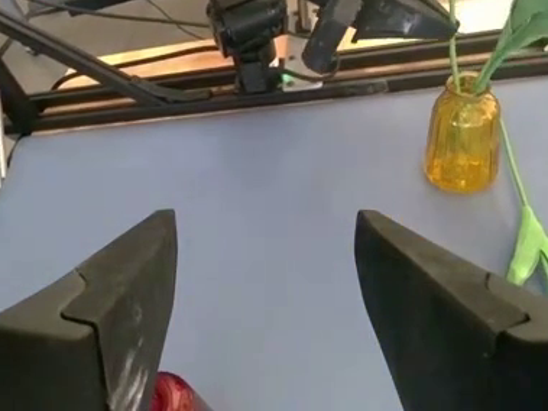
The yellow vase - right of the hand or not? Yes
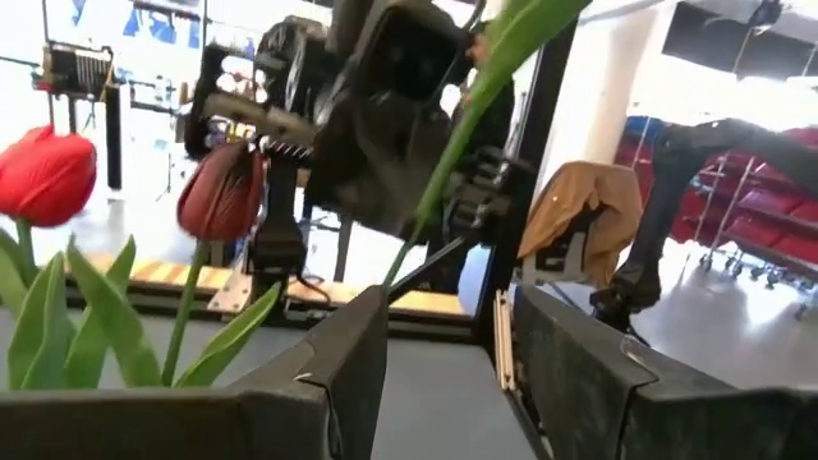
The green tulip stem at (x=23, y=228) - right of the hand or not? No
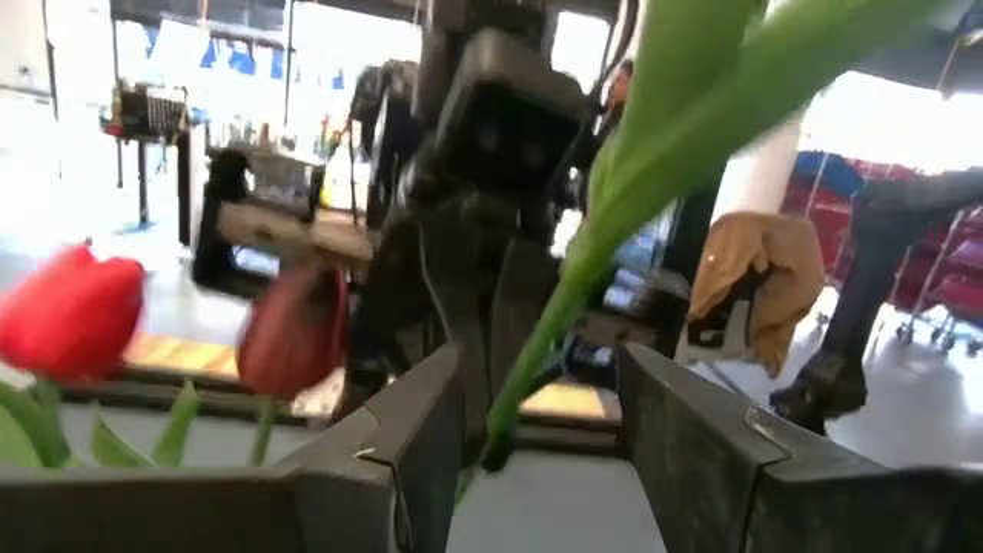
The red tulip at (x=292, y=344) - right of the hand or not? No
